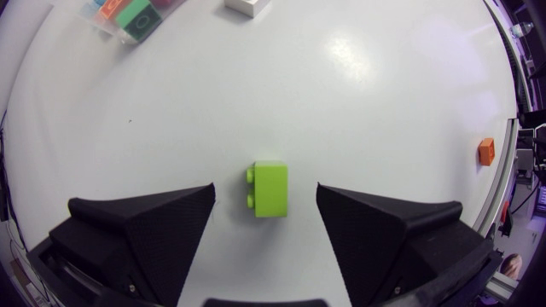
> What depth does the camera see the green brick at (272,189) at (mm)?
Its depth is about 110 millimeters.
> Find the depth of the surface at (316,139). In mm, please.
140 millimeters from the camera.
> What's the distance to the surface at (398,169) from the camera position (mm)?
Looks like 141 millimeters.
> camera to the surface at (247,92) distance pls
In mm, please.
About 139 millimeters from the camera.
> How far away from the viewer does the surface at (222,141) sit (mm)?
138 millimeters, roughly.
> I'm wondering how far the surface at (399,141) is from the green brick at (272,189). In mm, please.
Just about 122 millimeters.
> distance camera the surface at (227,58)
In mm, please.
Close to 140 millimeters.
> Can you tell how far the surface at (399,141) is from the camera (mm)?
Estimated at 142 millimeters.
